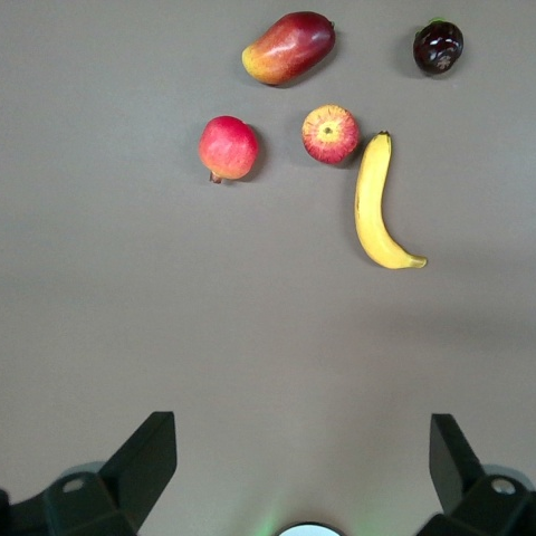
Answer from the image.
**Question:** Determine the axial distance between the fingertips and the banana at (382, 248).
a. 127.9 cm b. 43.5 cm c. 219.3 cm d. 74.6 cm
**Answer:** b

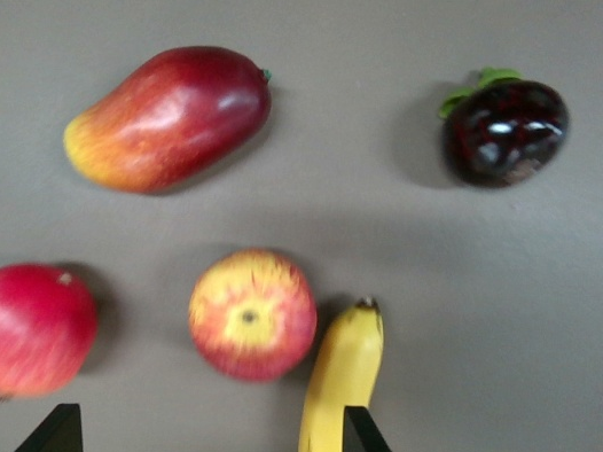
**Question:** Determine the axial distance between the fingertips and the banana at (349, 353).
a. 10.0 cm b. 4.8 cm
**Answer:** a

